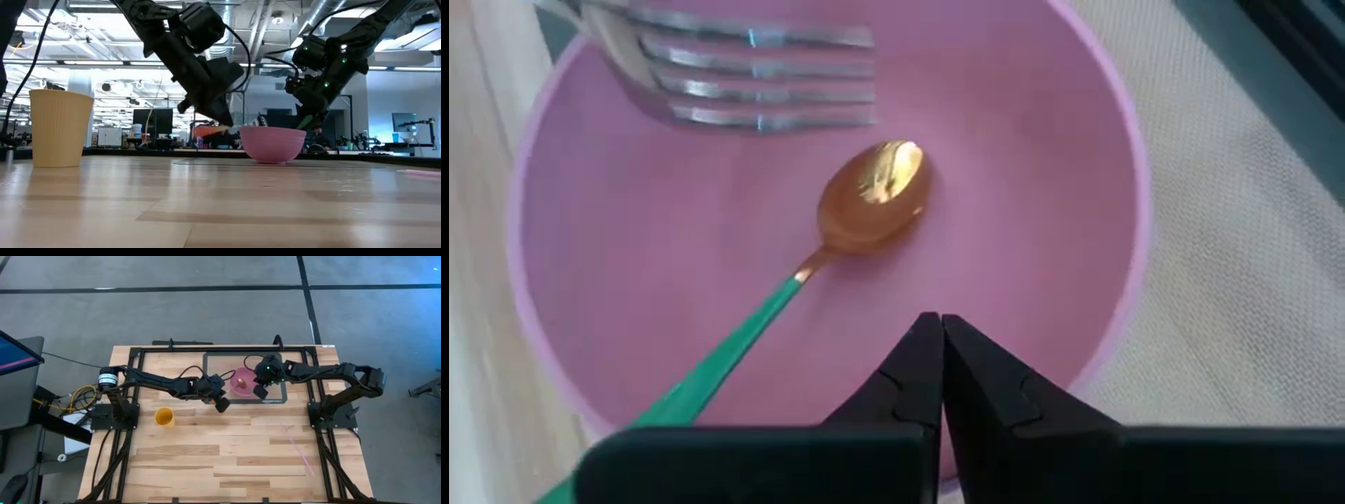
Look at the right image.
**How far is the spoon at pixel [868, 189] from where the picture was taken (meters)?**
~0.158 m

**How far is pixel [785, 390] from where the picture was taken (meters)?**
~0.152 m

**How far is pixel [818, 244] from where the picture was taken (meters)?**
~0.167 m

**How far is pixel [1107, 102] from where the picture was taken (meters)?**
~0.117 m

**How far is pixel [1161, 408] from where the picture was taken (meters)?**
~0.161 m

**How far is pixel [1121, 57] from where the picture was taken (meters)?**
~0.204 m

